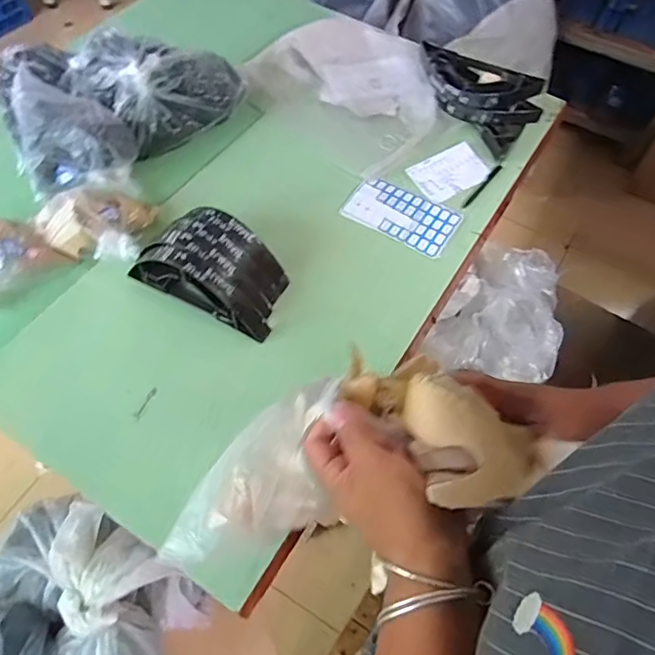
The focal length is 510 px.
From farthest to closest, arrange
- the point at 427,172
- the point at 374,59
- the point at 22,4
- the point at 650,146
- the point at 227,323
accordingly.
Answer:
the point at 22,4 > the point at 650,146 > the point at 374,59 > the point at 427,172 > the point at 227,323

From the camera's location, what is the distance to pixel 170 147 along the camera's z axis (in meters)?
1.005

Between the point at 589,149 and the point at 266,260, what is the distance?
174.0 centimetres

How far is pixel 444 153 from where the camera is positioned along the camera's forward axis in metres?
1.039

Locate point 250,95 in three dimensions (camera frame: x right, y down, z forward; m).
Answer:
(-0.163, -0.494, 1.090)

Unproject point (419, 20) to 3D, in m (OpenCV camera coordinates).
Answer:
(0.313, -1.043, 1.743)

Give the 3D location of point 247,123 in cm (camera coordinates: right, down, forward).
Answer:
(-16.8, -42.8, 107.5)

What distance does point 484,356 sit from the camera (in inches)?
40.23

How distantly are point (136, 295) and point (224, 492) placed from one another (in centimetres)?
41.8

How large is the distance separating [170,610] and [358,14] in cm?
190.4

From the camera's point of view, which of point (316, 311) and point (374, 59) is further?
point (374, 59)

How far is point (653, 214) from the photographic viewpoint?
1.965m

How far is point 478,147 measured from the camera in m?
1.042

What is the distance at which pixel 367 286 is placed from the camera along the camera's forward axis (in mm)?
892

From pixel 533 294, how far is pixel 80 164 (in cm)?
90.8

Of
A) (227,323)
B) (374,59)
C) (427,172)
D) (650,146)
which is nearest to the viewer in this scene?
(227,323)

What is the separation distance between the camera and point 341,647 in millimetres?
1126

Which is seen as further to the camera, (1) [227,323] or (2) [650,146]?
(2) [650,146]

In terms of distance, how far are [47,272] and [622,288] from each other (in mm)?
1874

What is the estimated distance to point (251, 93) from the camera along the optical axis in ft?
3.581

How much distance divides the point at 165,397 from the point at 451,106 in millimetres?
793

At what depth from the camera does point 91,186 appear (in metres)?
0.872

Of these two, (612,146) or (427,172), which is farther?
(612,146)
